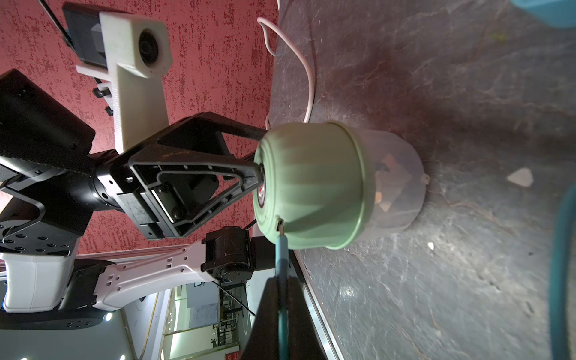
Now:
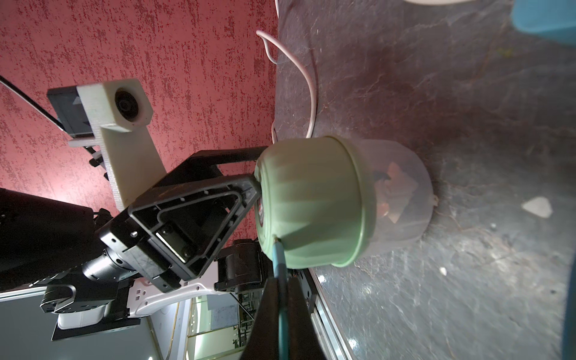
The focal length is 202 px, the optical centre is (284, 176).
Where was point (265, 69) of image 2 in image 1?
[262, 61]
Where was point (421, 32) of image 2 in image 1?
[422, 20]
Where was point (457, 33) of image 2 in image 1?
[455, 20]
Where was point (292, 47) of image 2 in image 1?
[292, 38]
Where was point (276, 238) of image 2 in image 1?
moved
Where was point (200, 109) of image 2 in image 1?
[194, 95]
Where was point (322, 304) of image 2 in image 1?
[308, 292]
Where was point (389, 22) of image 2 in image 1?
[391, 12]
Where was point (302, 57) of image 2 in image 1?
[302, 48]
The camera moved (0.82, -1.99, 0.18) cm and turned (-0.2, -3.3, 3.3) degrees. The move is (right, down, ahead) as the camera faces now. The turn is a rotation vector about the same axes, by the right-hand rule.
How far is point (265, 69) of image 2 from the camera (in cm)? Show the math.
In image 1: (262, 61)
Lens distortion: small, but non-square pixels can throw off triangulation
Depth by eye ~ 55.7 cm
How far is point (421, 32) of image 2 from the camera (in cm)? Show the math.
In image 1: (422, 20)
Lens distortion: small, but non-square pixels can throw off triangulation
Depth by eye ~ 14.0 cm
